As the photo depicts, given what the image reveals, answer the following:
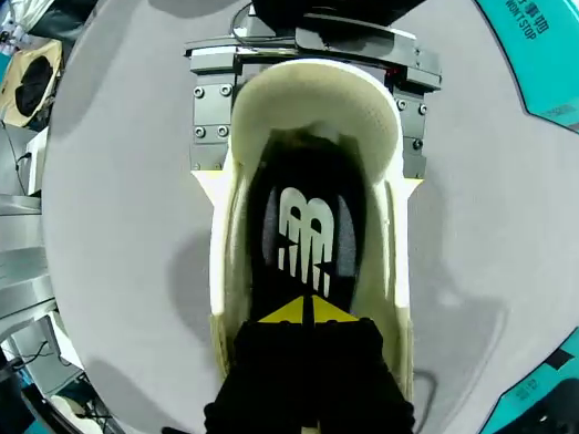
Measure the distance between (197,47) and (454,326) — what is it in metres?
0.281

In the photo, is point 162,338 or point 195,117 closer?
point 195,117

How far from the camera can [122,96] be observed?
0.551ft

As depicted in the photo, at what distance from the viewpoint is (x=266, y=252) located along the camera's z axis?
0.387 feet

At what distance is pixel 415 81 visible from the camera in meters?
0.088

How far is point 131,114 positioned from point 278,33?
0.163 meters

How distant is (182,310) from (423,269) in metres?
0.198

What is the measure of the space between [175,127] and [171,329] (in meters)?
0.171

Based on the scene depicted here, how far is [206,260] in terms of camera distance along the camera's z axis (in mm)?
167

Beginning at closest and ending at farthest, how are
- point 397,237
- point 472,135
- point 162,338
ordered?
1. point 397,237
2. point 472,135
3. point 162,338

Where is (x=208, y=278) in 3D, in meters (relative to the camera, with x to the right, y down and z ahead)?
(-0.062, 0.047, 0.168)

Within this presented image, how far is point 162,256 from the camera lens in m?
0.169

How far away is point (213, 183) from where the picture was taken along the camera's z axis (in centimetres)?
11.2

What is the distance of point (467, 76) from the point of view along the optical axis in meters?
0.149

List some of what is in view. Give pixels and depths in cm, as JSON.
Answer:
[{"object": "insole", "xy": [303, 236], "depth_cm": 11.7}]

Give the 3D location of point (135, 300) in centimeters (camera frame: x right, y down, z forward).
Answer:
(-14.3, 7.7, 17.3)

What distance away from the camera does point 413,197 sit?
0.158 meters
